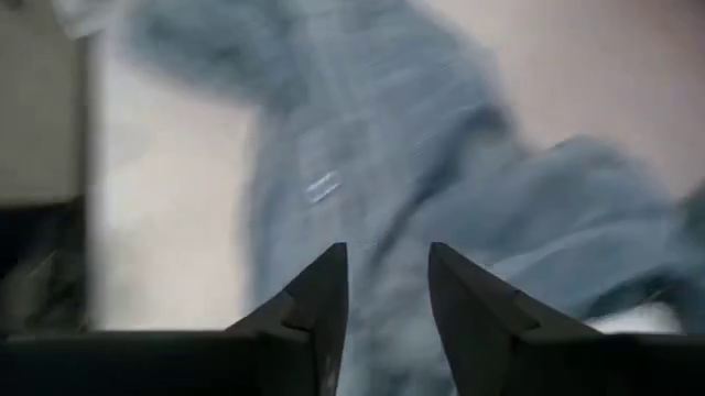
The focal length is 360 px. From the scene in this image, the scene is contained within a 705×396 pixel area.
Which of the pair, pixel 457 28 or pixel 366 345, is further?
pixel 457 28

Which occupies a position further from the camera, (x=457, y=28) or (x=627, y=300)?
(x=457, y=28)

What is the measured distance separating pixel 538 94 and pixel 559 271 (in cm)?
16.6

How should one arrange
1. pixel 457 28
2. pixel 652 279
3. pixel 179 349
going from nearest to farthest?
pixel 179 349
pixel 652 279
pixel 457 28

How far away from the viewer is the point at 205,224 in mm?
306

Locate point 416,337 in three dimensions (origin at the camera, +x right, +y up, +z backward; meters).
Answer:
(0.043, -0.094, -0.243)

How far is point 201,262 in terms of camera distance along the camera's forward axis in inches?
11.52

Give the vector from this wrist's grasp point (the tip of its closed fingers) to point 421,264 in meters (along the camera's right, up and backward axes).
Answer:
(0.039, -0.030, -0.154)

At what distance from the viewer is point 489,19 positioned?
0.361 meters

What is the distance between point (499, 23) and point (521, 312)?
37.2 centimetres

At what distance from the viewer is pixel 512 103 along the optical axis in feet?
1.043

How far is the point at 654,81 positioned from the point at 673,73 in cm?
1.9

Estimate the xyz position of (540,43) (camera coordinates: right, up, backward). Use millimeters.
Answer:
(180, 150, -341)

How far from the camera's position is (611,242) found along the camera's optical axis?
241mm

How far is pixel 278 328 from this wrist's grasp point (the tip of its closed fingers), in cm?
5.6

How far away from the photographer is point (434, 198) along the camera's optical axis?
28.1 centimetres

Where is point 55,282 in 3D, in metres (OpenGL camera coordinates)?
(-0.228, -0.064, -0.270)

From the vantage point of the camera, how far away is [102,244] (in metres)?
0.308

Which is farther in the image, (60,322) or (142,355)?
(60,322)

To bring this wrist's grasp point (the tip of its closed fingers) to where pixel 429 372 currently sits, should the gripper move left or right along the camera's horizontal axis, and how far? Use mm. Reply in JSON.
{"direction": "right", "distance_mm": 39}

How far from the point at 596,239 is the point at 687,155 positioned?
0.389ft

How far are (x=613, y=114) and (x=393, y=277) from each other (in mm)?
234

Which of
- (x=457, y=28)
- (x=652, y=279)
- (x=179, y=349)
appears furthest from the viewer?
(x=457, y=28)

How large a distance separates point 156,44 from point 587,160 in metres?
0.442

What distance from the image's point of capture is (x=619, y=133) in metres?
0.293

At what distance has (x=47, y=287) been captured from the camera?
10.45 inches

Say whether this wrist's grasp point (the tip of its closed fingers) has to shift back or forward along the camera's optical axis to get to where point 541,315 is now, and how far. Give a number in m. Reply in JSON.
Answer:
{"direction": "back", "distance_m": 0.045}
